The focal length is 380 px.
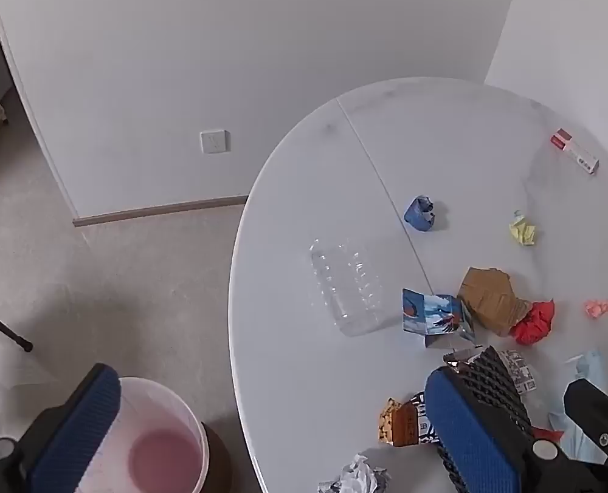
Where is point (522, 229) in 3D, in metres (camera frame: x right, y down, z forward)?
(0.338, -0.030, 0.507)

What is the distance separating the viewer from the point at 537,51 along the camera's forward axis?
3.144ft

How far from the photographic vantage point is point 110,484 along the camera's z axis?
52.8 cm

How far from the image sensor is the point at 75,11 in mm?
748

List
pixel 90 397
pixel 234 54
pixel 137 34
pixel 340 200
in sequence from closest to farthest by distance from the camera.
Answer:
pixel 90 397 < pixel 340 200 < pixel 137 34 < pixel 234 54

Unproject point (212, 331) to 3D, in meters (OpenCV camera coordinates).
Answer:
(-0.299, 0.278, 1.183)

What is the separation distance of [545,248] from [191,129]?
1113 mm

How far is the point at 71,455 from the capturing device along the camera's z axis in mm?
69

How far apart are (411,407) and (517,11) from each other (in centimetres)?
135.9

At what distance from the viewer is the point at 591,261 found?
517mm

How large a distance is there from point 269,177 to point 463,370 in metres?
0.367

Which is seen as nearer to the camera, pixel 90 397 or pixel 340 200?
pixel 90 397

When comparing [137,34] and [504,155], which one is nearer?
[504,155]

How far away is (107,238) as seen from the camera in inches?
53.88

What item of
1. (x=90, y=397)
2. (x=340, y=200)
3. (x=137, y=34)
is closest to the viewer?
(x=90, y=397)

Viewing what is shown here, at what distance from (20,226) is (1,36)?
0.953 metres

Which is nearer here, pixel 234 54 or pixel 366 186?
pixel 366 186

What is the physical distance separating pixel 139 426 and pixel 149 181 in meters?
0.966

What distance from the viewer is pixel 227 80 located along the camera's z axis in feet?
3.585

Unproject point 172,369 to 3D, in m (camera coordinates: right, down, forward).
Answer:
(-0.411, 0.386, 1.082)

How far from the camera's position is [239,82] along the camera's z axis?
111.0 centimetres

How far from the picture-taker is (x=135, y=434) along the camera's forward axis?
64.8 cm

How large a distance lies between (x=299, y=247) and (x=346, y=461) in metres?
0.257
